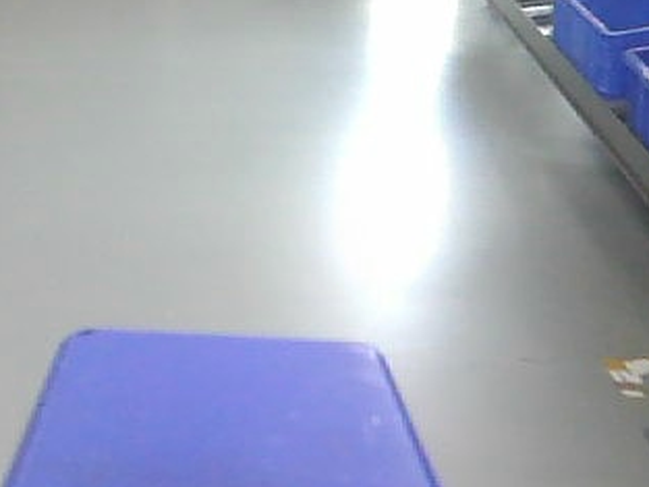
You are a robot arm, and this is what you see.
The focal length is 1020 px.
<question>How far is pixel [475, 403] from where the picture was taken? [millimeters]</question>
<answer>1722 mm</answer>
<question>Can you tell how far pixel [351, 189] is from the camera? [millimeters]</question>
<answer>2357 mm</answer>
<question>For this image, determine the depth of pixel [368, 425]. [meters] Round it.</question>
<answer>0.10 m</answer>
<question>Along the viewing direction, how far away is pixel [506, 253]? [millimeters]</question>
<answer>2151 mm</answer>
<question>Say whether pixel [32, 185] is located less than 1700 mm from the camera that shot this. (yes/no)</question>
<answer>No</answer>
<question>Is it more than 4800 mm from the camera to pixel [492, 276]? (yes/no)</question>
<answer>No</answer>
